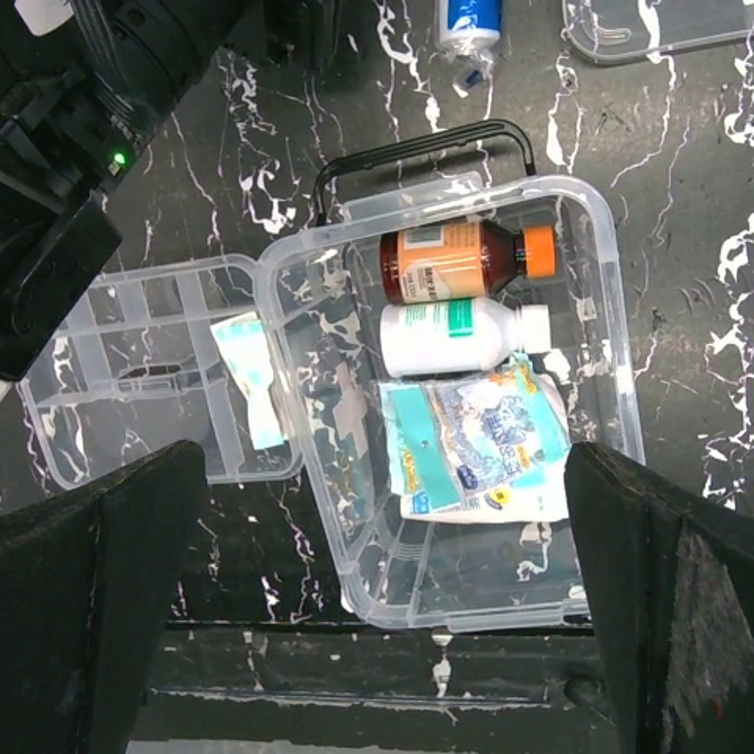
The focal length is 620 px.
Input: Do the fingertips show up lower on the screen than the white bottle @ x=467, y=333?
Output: yes
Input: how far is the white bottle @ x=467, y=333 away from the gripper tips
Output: 8.6 inches
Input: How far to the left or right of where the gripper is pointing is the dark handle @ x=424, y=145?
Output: 0.7 inches right
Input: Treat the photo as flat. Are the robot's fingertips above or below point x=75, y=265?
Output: below
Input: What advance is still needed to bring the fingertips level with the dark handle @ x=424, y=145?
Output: 10.4 inches
